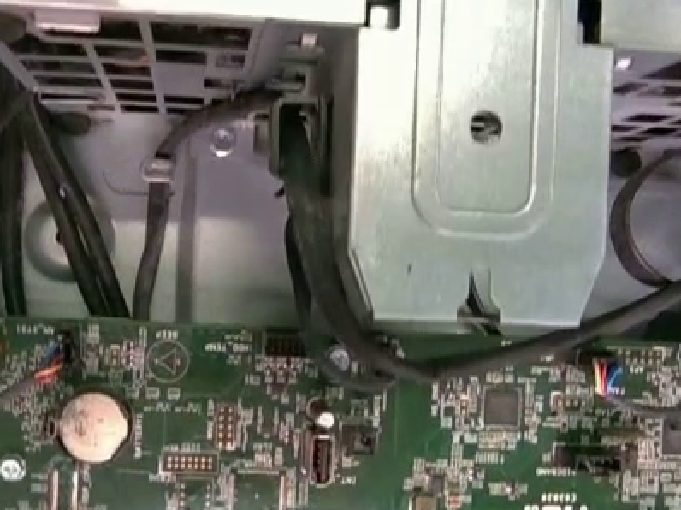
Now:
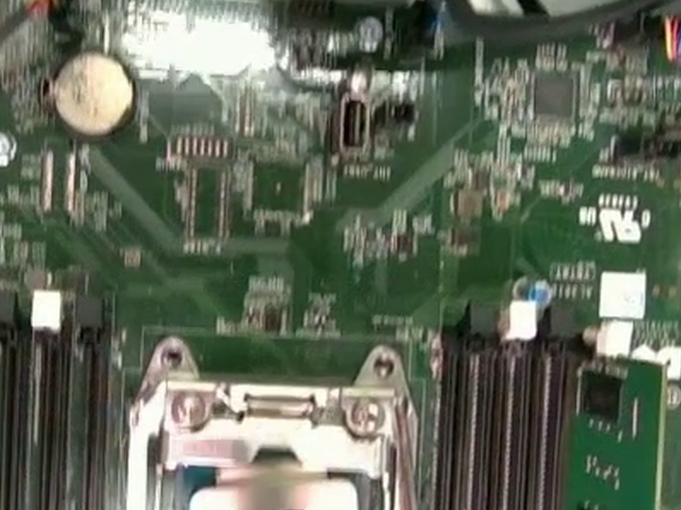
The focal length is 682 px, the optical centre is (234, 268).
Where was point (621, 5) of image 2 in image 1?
[560, 339]
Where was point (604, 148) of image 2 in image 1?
[547, 451]
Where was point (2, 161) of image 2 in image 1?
[13, 479]
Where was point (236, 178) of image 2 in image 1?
[220, 489]
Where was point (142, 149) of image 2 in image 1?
[137, 466]
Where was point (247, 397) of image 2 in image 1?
out of view
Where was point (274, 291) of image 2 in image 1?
out of view
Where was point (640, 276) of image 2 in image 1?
out of view
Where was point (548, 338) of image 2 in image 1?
out of view
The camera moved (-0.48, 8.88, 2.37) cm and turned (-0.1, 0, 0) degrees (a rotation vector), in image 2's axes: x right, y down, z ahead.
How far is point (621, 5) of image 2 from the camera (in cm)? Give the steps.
Same point in image 1: (560, 339)
Lens distortion: small
Without the rotation = (560, 339) rotated by (0.1, 0, 0) degrees = (560, 338)
Shift in y = 338 − 5 = 333 px
Pixels from centre = 338 − 268 = 70 px
Depth = (focal length × move down − pixels from centre × move ahead) ÷ shift = (682 × 8.88 − 70 × 2.37) ÷ 333 = (6056.16 − 165.9) ÷ 333 = 5890.26 ÷ 333 = 17.7 cm
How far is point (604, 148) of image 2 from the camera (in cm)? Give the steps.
Same point in image 1: (547, 451)
Lens distortion: small
Without the rotation = (547, 451) rotated by (0.1, 0, 0) degrees = (547, 450)
Shift in y = 450 − 148 = 302 px
Pixels from centre = 450 − 268 = 182 px
Depth = (focal length × move down − pixels from centre × move ahead) ÷ shift = (682 × 8.88 − 182 × 2.37) ÷ 302 = (6056.16 − 431.34) ÷ 302 = 5624.82 ÷ 302 = 18.6 cm
